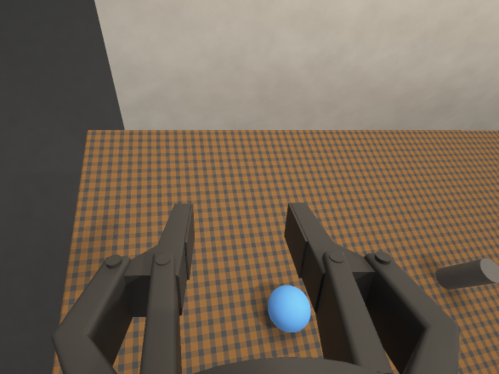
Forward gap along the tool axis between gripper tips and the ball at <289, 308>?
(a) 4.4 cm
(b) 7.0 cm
(b) 7.0 cm

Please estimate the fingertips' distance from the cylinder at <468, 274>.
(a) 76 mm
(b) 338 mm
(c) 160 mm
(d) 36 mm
(b) 338 mm

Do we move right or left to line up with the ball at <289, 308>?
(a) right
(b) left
(a) right

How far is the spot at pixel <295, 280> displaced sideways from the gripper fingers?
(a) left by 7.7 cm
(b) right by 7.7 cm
(b) right by 7.7 cm

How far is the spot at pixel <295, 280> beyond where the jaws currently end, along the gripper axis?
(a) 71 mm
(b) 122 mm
(b) 122 mm

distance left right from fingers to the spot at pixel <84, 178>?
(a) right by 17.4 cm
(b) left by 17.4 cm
(b) left by 17.4 cm

